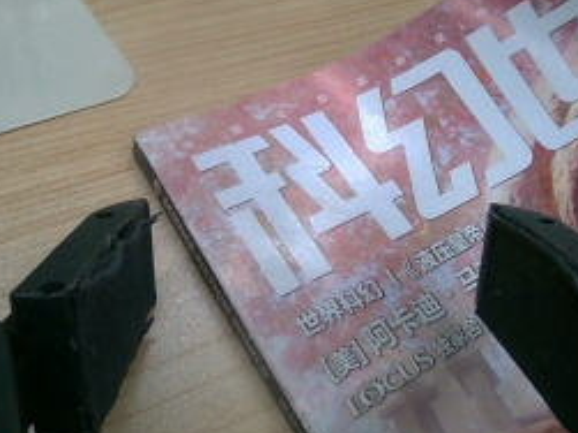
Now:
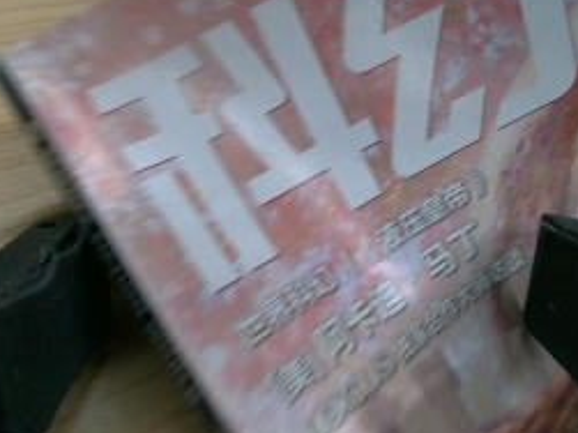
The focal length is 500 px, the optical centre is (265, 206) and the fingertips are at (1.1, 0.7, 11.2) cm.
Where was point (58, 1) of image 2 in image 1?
[184, 16]
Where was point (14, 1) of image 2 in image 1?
[150, 18]
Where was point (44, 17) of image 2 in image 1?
[173, 31]
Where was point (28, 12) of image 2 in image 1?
[160, 28]
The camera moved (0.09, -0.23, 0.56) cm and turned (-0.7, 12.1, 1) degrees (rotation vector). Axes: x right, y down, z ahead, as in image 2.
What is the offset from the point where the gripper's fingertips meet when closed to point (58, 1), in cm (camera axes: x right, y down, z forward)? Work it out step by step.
Same point in image 1: (184, 16)
Lens distortion: small
Without the rotation = (184, 16) rotated by (0.7, -12.1, -1) degrees = (66, 0)
Shift in x = 66 - 58 = 8 px, too small to triangulate
Estimated depth ≈ 14.6 cm
Right of the camera = (x - centre x) * depth / focal length = (58 - 265) * 14.6 / 500 = -6.0 cm
Down from the camera = (y - centre y) * depth / focal length = (1 - 206) * 14.6 / 500 = -6.0 cm
Offset = (right, down, depth) - fingertips = (-6.0, -6.0, 14.6) - (1.1, 0.7, 11.2) = (-7.1, -6.7, 3.4) cm
Would the fingertips close on that exact spot? no
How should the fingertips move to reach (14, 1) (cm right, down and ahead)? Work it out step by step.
Same point in image 1: (150, 18)
Lens distortion: small, but the point shifts too little to triangulate reliably
Estimated depth ≈ 13.9 cm
Right of the camera = (x - centre x) * depth / focal length = (14 - 265) * 13.9 / 500 = -7.0 cm
Down from the camera = (y - centre y) * depth / focal length = (1 - 206) * 13.9 / 500 = -5.7 cm
Offset = (right, down, depth) - fingertips = (-7.0, -5.7, 13.9) - (1.1, 0.7, 11.2) = (-8.1, -6.4, 2.7) cm
Would the fingertips close on that exact spot? no
